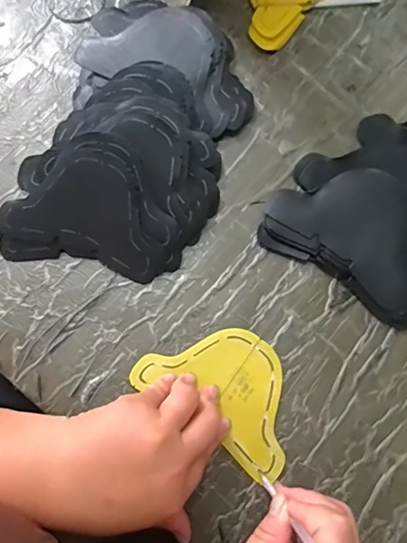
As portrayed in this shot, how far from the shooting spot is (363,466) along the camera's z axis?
0.356m

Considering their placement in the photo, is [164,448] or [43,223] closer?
[164,448]

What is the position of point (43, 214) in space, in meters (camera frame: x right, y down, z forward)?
(-0.132, -0.047, 0.360)

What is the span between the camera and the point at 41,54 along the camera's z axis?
1.342 feet

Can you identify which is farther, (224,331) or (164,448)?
(224,331)

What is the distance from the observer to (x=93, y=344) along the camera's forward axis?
0.359 metres

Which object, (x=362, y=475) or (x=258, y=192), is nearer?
(x=362, y=475)

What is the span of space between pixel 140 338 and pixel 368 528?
22.5 cm

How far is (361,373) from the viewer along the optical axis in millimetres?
371

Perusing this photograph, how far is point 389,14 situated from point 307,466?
421 millimetres

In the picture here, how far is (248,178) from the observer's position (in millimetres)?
400

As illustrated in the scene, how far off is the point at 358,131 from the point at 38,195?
0.944 ft

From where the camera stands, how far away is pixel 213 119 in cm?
39.3

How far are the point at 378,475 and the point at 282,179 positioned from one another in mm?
253

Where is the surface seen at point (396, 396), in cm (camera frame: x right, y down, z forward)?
(15.5, 10.1, 36.8)

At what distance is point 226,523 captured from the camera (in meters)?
0.339

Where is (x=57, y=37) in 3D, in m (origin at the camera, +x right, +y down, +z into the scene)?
(-0.139, -0.221, 0.415)

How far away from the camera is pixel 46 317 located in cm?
36.0

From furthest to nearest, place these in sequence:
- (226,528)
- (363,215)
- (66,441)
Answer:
1. (363,215)
2. (226,528)
3. (66,441)

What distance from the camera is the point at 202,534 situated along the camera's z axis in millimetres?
336

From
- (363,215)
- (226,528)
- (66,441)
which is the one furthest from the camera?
(363,215)

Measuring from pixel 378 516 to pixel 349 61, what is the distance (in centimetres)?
39.4

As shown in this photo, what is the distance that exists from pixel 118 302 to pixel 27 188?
4.83 inches
